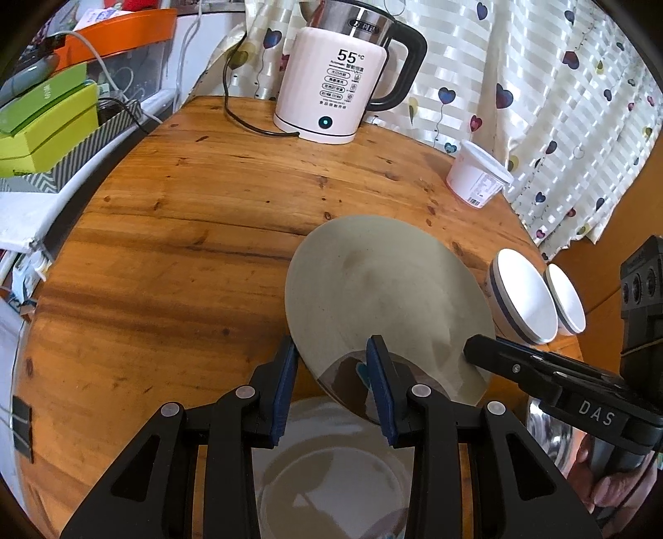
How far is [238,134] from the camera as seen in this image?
12.16 inches

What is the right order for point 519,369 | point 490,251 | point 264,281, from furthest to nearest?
point 490,251 > point 264,281 > point 519,369

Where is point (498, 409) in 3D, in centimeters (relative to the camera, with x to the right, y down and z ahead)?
(5.5, 4.3, 6.1)

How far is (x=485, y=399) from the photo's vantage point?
187 millimetres

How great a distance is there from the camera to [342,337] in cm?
12.8

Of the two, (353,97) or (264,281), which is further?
(353,97)

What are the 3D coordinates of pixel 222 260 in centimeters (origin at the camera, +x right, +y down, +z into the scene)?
(-8.6, -1.4, 19.2)

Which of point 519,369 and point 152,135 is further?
point 152,135

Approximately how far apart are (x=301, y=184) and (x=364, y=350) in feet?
0.692

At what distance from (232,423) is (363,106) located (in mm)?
418

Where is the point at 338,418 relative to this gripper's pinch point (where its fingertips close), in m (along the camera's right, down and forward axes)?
(0.006, 0.052, 0.010)

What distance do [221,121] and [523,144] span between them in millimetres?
757

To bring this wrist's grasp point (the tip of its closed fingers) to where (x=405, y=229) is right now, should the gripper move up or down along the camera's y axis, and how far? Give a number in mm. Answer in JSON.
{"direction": "up", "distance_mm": 71}

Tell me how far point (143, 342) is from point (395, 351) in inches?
6.51

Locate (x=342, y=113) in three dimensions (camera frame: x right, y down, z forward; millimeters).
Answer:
(20, -241, 318)

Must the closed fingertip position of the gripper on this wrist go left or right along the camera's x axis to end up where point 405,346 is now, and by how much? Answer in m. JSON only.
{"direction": "right", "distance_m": 0.045}

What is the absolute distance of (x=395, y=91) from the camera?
344mm

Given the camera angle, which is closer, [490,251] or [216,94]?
[490,251]

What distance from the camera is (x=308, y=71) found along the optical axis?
10.34 inches

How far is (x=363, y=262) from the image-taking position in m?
0.159

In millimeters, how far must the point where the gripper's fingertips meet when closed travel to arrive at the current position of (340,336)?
8

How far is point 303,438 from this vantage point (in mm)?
131

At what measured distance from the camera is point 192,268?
0.588ft

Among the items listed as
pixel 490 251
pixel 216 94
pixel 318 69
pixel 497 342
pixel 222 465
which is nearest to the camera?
pixel 222 465

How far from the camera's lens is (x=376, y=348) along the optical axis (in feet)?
0.351

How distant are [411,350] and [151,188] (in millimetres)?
283

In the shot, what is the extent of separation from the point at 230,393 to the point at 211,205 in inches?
7.72
